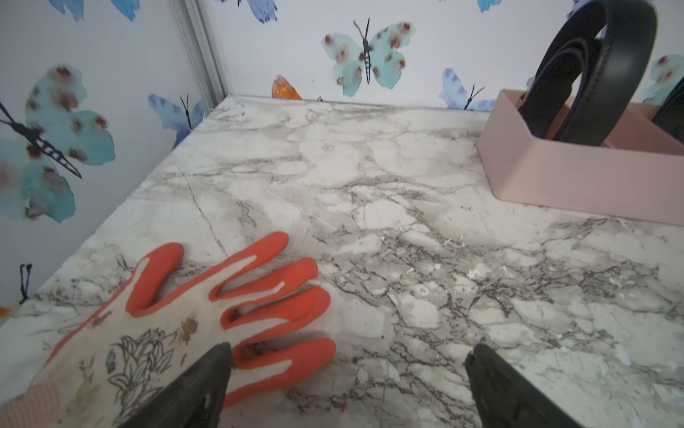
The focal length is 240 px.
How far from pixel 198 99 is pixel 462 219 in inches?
18.17

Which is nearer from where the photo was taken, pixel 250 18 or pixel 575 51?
pixel 575 51

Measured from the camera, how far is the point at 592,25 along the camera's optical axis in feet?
0.696

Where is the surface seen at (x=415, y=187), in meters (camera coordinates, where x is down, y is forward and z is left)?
(-0.032, 0.267, -0.079)

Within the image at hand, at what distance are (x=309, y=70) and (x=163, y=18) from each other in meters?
0.215

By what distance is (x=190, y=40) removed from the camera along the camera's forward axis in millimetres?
383

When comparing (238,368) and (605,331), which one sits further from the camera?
(605,331)

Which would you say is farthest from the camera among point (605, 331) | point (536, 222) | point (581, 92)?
point (536, 222)

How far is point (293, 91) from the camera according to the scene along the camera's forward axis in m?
0.451

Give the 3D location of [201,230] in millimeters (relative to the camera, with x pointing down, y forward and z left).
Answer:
(10, 219, 132)

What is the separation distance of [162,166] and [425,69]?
1.376 ft

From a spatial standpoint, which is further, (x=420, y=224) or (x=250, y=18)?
(x=250, y=18)

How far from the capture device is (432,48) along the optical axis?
0.395 m

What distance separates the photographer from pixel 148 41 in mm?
329

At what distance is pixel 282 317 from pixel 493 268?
0.173m

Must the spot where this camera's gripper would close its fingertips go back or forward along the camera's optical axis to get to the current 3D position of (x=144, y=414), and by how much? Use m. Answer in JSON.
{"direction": "back", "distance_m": 0.032}

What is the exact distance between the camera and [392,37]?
388 millimetres

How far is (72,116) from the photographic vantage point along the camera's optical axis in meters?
0.253

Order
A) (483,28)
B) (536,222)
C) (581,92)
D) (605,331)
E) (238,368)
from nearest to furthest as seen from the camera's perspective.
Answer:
1. (238,368)
2. (605,331)
3. (581,92)
4. (536,222)
5. (483,28)

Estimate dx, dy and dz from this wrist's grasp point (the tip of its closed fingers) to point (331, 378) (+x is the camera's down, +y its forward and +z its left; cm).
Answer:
(4.2, 5.1, 0.9)

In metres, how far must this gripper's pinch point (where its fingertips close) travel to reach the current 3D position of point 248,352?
0.081

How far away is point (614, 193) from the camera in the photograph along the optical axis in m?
0.227

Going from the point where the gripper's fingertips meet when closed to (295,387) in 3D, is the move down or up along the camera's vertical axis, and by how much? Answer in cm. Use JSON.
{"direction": "down", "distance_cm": 4.4}

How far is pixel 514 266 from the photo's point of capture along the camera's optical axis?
0.664 feet

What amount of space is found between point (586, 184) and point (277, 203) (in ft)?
0.979

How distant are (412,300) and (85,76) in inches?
15.81

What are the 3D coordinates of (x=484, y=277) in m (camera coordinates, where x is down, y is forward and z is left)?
(0.045, 0.195, -0.113)
